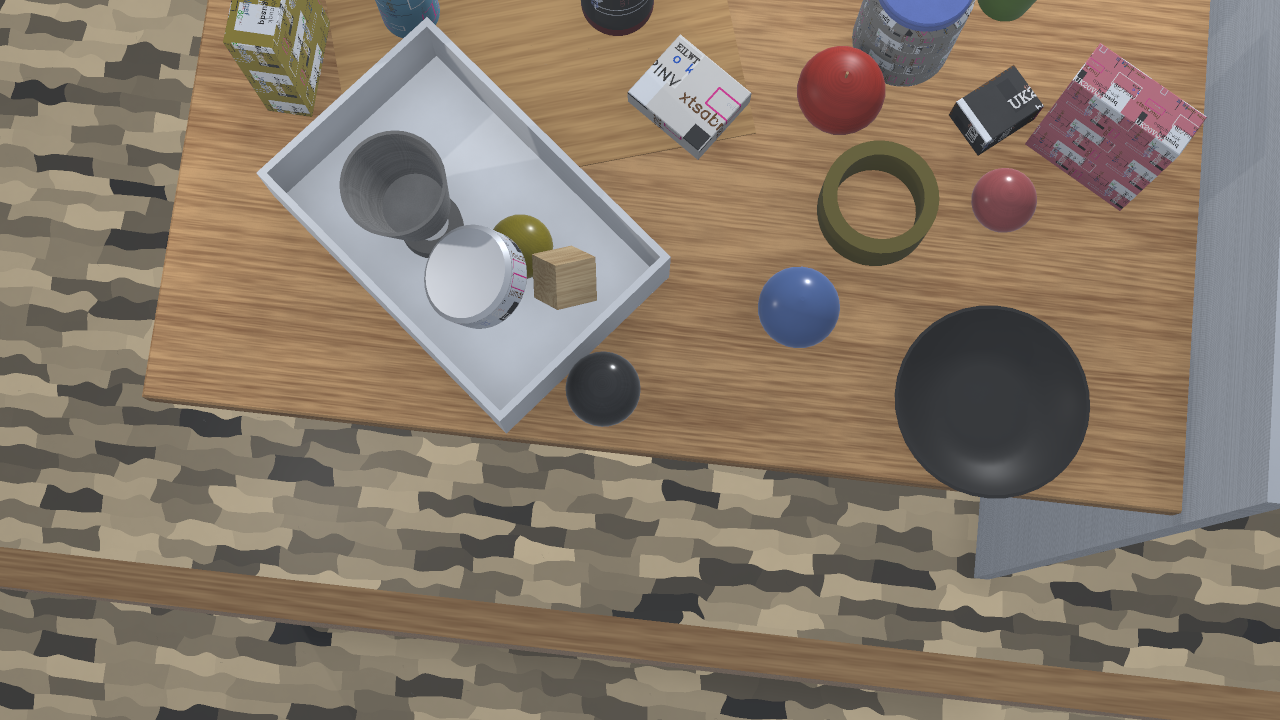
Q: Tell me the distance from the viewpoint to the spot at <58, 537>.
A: 7.8 ft
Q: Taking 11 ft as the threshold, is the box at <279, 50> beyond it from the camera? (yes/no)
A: no
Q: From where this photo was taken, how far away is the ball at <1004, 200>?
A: 4.8 ft
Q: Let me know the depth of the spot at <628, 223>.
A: 4.7 ft
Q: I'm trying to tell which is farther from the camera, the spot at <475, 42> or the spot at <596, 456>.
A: the spot at <596, 456>
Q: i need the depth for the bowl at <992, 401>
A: 4.9 ft
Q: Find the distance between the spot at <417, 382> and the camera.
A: 4.9 ft
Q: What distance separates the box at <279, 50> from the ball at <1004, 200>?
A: 2.1 ft
